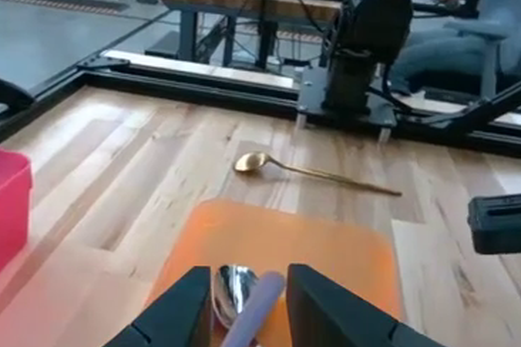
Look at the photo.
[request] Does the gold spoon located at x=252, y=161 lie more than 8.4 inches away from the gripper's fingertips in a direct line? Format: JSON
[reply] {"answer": true}
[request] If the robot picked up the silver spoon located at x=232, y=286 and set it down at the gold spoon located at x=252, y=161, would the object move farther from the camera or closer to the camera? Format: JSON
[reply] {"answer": "farther"}
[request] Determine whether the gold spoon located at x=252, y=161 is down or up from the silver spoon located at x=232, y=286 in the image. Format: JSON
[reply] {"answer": "up"}
